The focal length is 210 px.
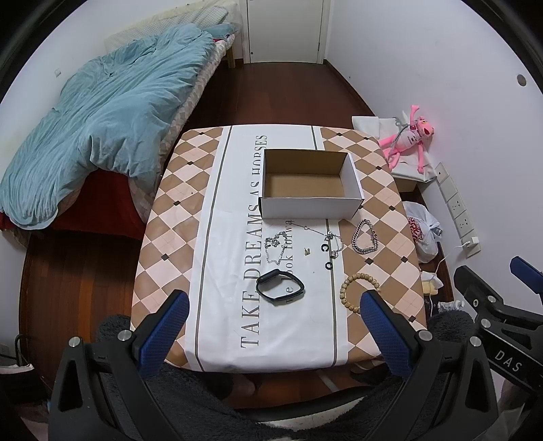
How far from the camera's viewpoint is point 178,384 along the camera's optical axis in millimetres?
237

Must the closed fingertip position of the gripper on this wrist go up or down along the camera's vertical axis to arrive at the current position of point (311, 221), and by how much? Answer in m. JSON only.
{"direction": "up", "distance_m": 0.053}

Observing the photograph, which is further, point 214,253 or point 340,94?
point 340,94

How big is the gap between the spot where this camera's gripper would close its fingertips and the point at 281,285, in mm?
215

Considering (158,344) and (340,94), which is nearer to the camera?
(158,344)

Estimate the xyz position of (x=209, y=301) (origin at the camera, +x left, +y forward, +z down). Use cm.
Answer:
(10.5, 32.3, 11.8)

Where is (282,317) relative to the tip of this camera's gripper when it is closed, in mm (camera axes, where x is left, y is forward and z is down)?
(-16, 183, 104)

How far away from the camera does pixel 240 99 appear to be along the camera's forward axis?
4.546ft

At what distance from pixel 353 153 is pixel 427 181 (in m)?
0.628

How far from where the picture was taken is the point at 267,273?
0.315 m

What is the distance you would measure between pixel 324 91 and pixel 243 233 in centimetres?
172.6

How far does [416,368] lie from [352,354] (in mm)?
294

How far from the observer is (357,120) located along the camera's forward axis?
36.93 inches

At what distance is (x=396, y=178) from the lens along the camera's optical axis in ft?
2.644

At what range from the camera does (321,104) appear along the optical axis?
1.356m

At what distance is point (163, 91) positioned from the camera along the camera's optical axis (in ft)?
1.534

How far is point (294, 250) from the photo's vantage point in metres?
0.366

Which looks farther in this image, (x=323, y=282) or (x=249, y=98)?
(x=249, y=98)

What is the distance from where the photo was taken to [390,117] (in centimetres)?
101.9

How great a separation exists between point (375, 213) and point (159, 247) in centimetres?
44.5

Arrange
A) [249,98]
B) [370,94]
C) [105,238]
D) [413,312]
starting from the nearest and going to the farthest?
1. [413,312]
2. [105,238]
3. [370,94]
4. [249,98]

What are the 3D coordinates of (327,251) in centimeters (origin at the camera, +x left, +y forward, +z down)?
(-9.9, 36.4, 3.8)

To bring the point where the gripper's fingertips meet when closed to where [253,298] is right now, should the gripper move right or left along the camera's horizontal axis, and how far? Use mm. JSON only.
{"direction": "left", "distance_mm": 31}

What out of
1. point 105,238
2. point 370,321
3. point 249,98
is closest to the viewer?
point 370,321

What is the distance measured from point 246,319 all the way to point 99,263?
0.967 metres

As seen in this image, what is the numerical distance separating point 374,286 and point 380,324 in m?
0.286

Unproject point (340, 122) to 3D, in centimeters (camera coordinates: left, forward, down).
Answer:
(-47.2, 125.6, -74.9)
